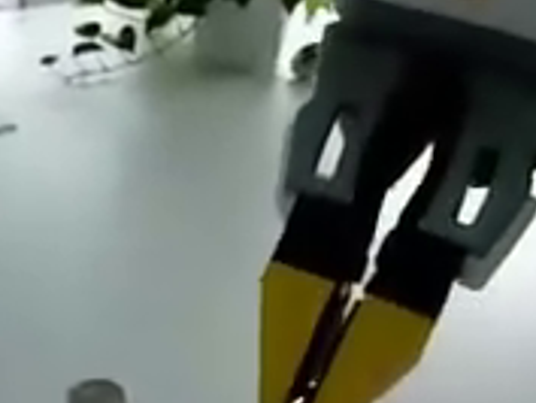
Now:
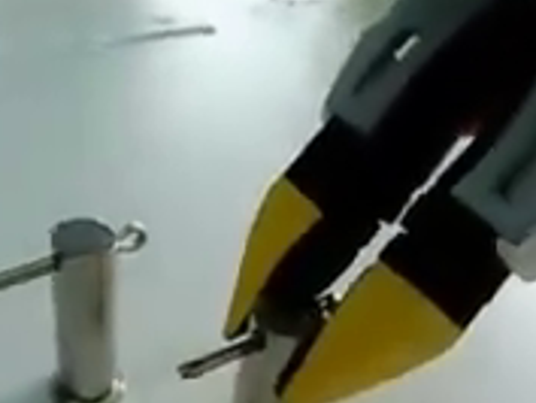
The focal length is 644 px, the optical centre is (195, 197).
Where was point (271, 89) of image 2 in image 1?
[83, 180]
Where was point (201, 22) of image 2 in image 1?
[6, 120]
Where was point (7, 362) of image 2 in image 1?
out of view
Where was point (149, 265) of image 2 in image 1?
out of view
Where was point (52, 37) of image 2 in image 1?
out of view
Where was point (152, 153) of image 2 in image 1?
out of view
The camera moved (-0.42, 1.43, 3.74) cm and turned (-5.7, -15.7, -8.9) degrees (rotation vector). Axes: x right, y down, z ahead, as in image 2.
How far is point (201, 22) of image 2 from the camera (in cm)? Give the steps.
Match in image 1: (6, 120)
Lens distortion: too large to triangulate
Depth by eye ≈ 60.5 cm
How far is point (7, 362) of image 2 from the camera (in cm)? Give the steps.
Match in image 1: out of view, so can't triangulate
Depth by eye ≈ 21.8 cm
